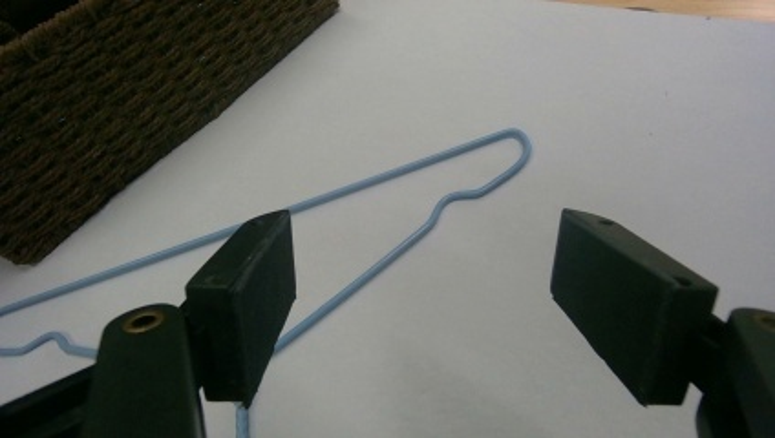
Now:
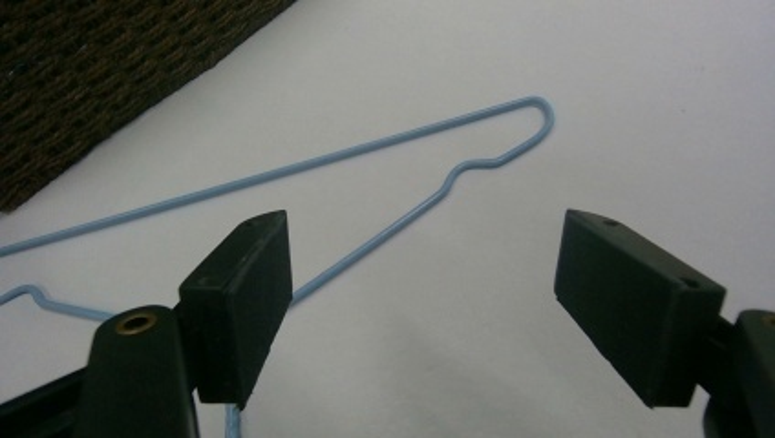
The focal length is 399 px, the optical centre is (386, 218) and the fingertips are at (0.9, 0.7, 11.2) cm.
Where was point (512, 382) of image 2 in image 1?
[502, 400]
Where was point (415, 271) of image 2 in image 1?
[409, 298]
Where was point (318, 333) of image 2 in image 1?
[320, 363]
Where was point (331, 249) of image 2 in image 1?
[330, 282]
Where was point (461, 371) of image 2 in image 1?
[454, 392]
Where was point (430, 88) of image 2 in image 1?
[416, 126]
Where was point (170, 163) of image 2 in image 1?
[181, 209]
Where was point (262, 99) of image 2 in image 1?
[262, 145]
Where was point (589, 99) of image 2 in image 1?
[563, 127]
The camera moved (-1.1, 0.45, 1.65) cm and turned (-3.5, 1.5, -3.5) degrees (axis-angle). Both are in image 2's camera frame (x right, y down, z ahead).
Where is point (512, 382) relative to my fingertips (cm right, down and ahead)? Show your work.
Match in image 1: (502, 400)
Lens distortion: small
Without the rotation = (502, 400) rotated by (3.5, -1.5, 3.5) degrees = (478, 376)
Parallax in x = 478 - 512 = -34 px
Pixels from centre = 478 - 386 = 92 px
Depth = (focal length × move right - pixels from centre × move ahead) / parallax = (399 × (-1.1) - 92 × 1.65) / (-34) = (-438.9 - 151.8) / (-34) = -590.7 / (-34) = 17.4 cm
Right of the camera = (x - centre x) × depth / focal length = (512 - 386) × 17.4 / 399 = 5.5 cm
Down from the camera = (y - centre y) × depth / focal length = (382 - 218) × 17.4 / 399 = 7.2 cm
Offset = (right, down, depth) - fingertips = (5.5, 7.2, 17.4) - (0.9, 0.7, 11.2) = (4.6, 6.5, 6.2) cm
Between the fingers? no
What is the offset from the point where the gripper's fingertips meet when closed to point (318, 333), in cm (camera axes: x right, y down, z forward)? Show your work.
Match in image 1: (320, 363)
Lens distortion: small
Without the rotation = (320, 363) rotated by (3.5, -1.5, 3.5) degrees = (303, 332)
Parallax in x = 303 - 318 = -15 px
Pixels from centre = 303 - 386 = -83 px
Depth = (focal length × move right - pixels from centre × move ahead) / parallax = (399 × (-1.1) - (-83) × 1.65) / (-15) = (-438.9 - (-136.95)) / (-15) = -301.95 / (-15) = 20.1 cm
Right of the camera = (x - centre x) × depth / focal length = (318 - 386) × 20.1 / 399 = -3.4 cm
Down from the camera = (y - centre y) × depth / focal length = (333 - 218) × 20.1 / 399 = 5.8 cm
Offset = (right, down, depth) - fingertips = (-3.4, 5.8, 20.1) - (0.9, 0.7, 11.2) = (-4.3, 5.1, 8.9) cm
Between the fingers? no
